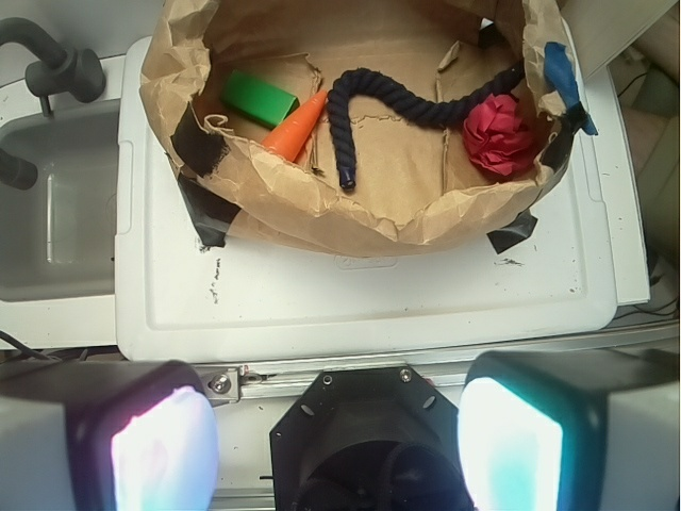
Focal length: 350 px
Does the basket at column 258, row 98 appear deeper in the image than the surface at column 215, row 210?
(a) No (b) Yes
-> (b)
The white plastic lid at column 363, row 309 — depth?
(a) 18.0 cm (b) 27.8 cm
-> (b)
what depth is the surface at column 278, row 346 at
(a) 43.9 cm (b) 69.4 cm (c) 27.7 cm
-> (c)
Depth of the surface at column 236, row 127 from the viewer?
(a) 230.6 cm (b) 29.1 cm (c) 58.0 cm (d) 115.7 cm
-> (b)
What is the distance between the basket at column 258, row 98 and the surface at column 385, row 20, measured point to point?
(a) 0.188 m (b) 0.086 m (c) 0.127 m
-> (c)
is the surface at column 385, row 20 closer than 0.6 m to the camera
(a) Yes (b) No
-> (a)
